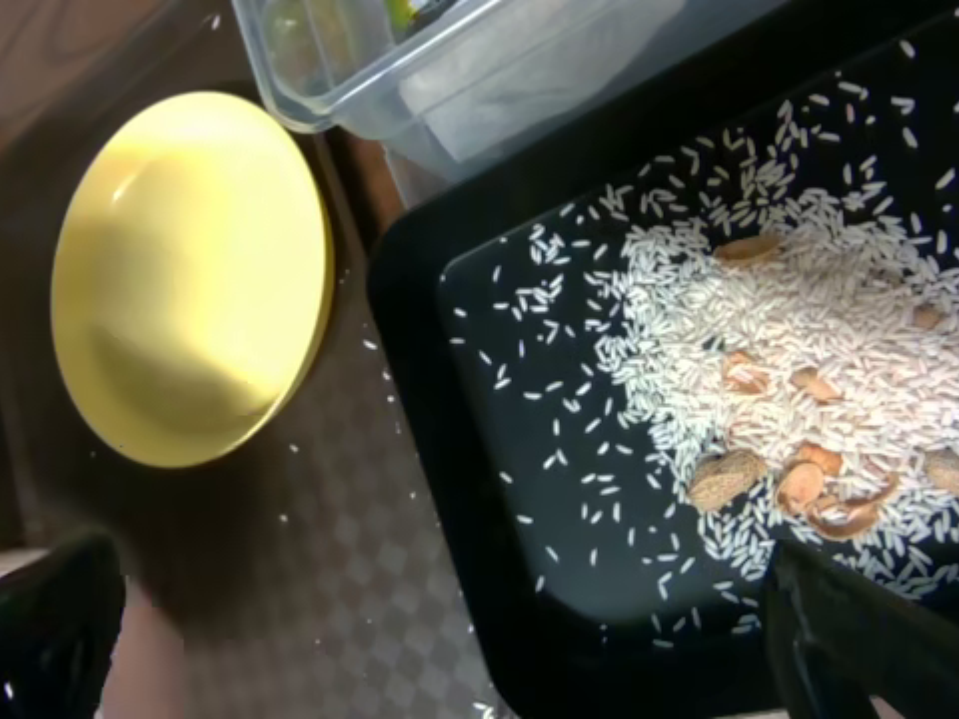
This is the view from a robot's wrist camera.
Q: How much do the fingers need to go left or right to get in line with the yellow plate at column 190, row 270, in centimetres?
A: Maybe 12.6 cm to the left.
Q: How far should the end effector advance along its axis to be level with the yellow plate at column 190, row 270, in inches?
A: 9.7 in or so.
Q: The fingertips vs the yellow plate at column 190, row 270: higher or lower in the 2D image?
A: The fingertips are lower in the 2D image.
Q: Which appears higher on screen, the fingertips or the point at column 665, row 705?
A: The fingertips are higher in the shot.
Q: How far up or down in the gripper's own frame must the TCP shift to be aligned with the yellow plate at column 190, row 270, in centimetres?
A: It's 2.6 cm down in the gripper's frame.
